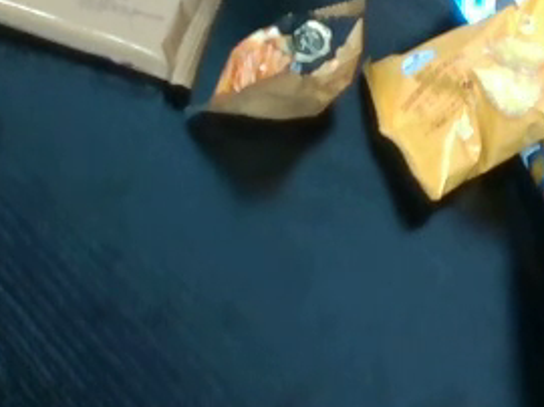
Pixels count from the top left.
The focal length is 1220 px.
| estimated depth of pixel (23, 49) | 490 mm. |
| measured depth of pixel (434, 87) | 482 mm. |
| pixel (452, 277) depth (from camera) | 470 mm. |
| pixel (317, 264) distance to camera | 463 mm. |
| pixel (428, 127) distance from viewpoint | 483 mm. |
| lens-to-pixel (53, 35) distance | 489 mm. |
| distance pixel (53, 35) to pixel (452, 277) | 184 mm. |
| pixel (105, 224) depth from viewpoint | 457 mm. |
